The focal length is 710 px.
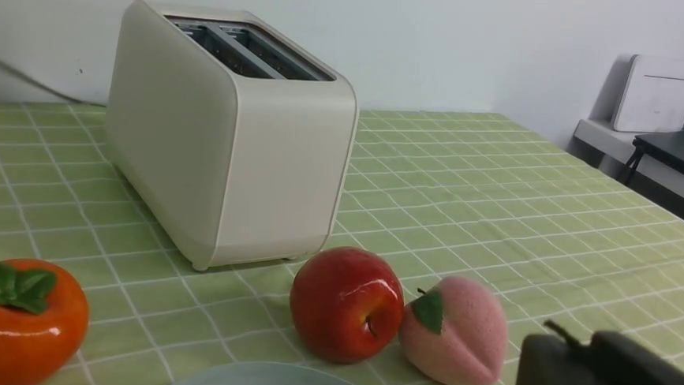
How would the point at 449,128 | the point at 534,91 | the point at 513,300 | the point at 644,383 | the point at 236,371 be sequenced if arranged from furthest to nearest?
1. the point at 534,91
2. the point at 449,128
3. the point at 513,300
4. the point at 236,371
5. the point at 644,383

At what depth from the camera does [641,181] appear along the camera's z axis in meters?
1.377

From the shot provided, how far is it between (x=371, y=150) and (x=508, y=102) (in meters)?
0.416

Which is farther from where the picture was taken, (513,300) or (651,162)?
(651,162)

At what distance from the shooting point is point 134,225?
0.593m

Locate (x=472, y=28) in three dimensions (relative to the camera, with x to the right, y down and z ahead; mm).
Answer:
(198, -249, 1104)

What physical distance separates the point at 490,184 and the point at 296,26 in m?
0.326

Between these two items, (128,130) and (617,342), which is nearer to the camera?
(617,342)

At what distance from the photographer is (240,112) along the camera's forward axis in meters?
0.474

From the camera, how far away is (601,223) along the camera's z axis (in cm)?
93.4

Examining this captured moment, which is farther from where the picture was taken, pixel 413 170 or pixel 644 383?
pixel 413 170

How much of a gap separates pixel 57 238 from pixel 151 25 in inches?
7.21

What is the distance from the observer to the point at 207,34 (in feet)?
1.966

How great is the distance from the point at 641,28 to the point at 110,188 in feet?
3.576

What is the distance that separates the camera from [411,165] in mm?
932

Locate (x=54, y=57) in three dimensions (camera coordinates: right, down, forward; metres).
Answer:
(-0.309, -0.146, 0.754)

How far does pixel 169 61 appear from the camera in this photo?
532 mm

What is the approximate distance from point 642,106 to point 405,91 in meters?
0.627

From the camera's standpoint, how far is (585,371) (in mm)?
103

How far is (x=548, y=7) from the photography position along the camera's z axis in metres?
1.178

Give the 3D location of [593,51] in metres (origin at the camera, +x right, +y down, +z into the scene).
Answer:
(0.450, -0.253, 1.318)

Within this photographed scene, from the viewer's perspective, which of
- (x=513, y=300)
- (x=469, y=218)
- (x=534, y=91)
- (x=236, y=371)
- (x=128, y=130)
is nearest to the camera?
(x=236, y=371)

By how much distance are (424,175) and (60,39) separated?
0.459 meters
